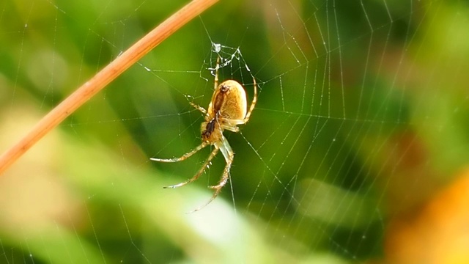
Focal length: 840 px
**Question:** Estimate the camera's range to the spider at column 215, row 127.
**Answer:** approximately 9 centimetres

